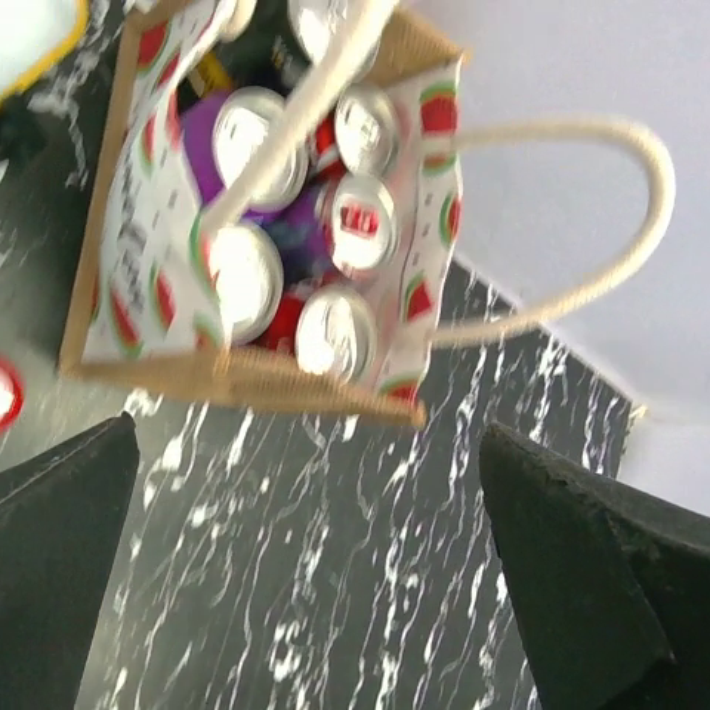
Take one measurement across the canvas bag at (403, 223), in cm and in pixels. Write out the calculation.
True size ≈ 29.2 cm
Endpoints: (100, 165), (634, 267)
Size in pixels = √((634 − 100)² + (267 − 165)²) = 544 px
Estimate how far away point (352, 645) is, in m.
0.49
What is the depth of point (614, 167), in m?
0.40
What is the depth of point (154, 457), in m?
0.37
